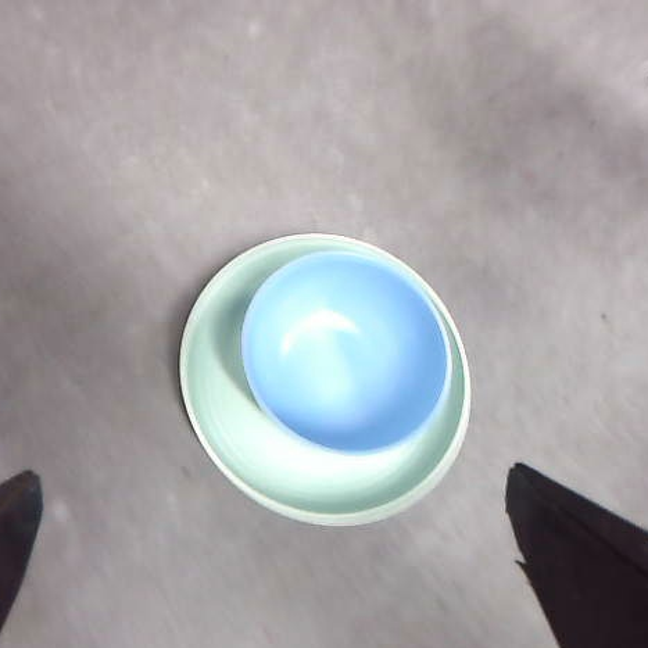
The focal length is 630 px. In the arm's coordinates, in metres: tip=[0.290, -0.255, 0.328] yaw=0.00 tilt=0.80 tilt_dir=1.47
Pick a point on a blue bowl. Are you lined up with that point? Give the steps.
Blue bowl: at (346, 348)
Where the gripper would land if lowered vertically: (232, 584)
Gap right in the image ≈ 0.079 m
Gap up in the image ≈ 0.159 m
Image right, in the arm's axes = (cos(yaw), sin(yaw)) = (cos(0.00), sin(0.00)) = (1.000, 0.000)
Image up, in the arm's axes = (-sin(yaw), cos(yaw)) = (0.000, 1.000)
Move = gap right × image right + gap up × image up = 0.079 × (1.000, 0.000) + 0.159 × (0.000, 1.000) = (0.079, 0.159) m
Target = tip + move = (0.290, -0.255) + (0.079, 0.159) = (0.369, -0.096) m
Distance to move = √(0.079² + 0.159²) = 0.178 m
Lined up (within 0.02 m)? 0.178 ≥ 0.02, so no
